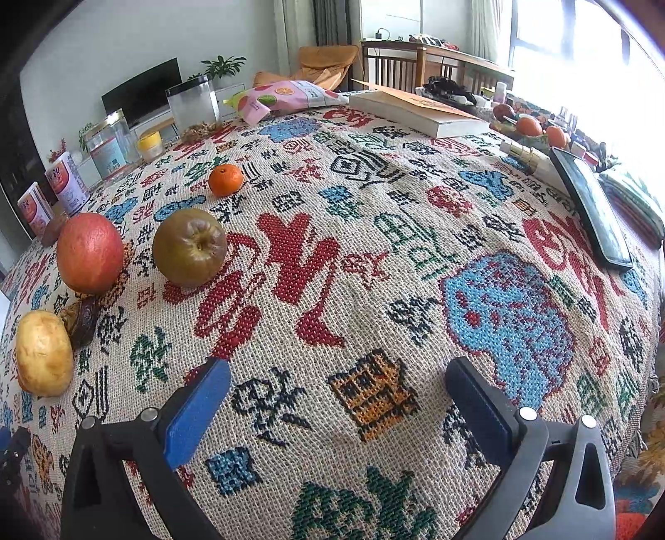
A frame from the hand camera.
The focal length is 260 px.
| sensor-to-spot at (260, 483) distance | 3.2 in |
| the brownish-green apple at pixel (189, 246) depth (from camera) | 4.8 in |
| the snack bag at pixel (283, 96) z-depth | 12.8 in |
